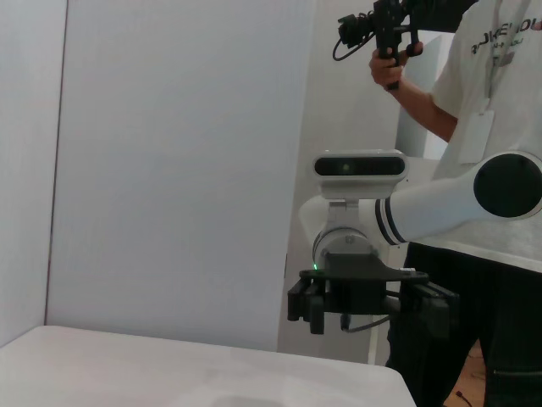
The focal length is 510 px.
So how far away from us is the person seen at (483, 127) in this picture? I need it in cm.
100.7 cm.

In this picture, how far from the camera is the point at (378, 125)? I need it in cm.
183.3 cm.

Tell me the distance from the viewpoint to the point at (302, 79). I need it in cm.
82.9 cm.

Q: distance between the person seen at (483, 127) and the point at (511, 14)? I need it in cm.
22.4 cm.

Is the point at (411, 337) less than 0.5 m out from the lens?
No.

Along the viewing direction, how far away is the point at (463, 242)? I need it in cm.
101.6 cm.

